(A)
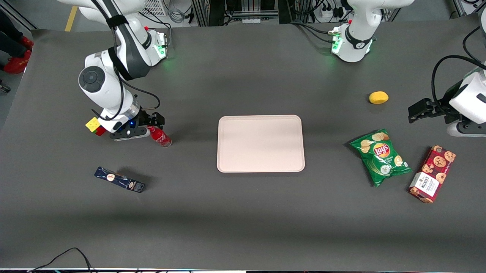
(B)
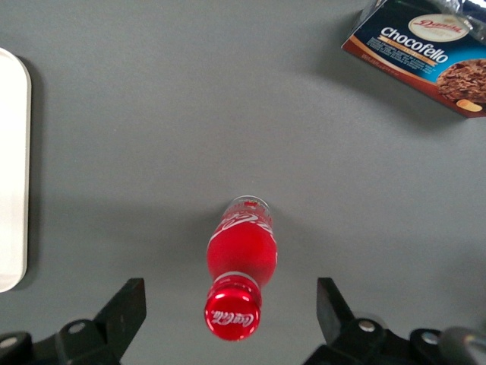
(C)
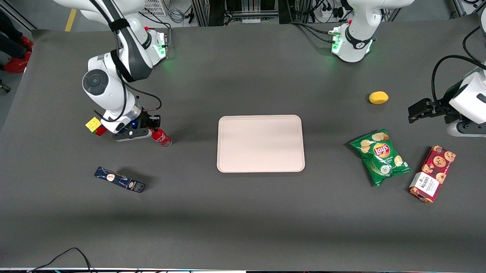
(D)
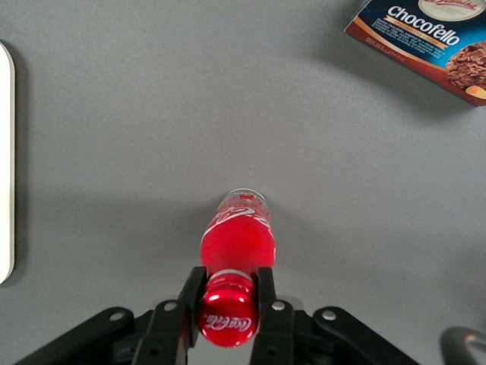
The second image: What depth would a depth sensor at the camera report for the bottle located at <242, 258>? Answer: 18.8 centimetres
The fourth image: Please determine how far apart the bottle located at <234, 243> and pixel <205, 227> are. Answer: 13.6 centimetres
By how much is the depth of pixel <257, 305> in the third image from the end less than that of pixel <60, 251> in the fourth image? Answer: 17.4 centimetres
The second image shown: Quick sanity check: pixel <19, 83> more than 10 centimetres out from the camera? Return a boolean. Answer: true
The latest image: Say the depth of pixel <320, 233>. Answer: 31.2 centimetres
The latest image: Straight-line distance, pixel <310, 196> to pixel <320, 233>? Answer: 4.1 centimetres
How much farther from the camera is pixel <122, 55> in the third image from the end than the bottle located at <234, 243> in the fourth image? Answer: 12.2 centimetres
